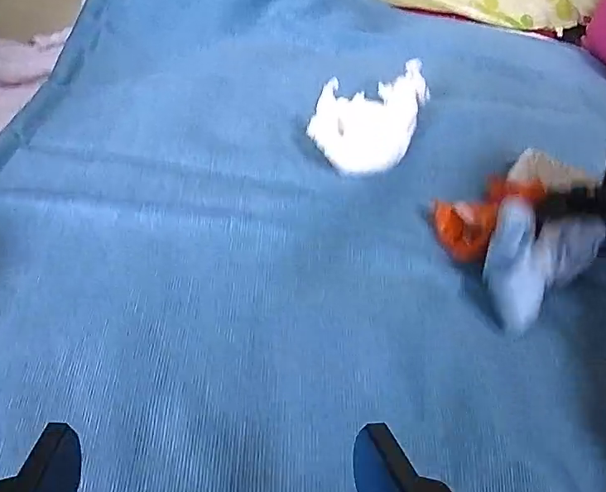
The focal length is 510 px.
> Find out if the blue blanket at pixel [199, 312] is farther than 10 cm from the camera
yes
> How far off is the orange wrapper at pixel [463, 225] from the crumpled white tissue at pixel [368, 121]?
~7.9 cm
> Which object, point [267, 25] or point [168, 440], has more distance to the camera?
Point [267, 25].
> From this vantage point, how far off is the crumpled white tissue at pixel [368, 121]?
I'd estimate 28.7 cm.
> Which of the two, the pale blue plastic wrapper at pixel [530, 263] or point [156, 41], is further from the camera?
Point [156, 41] is the farther one.
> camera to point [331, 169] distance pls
Its depth is about 29.9 cm.
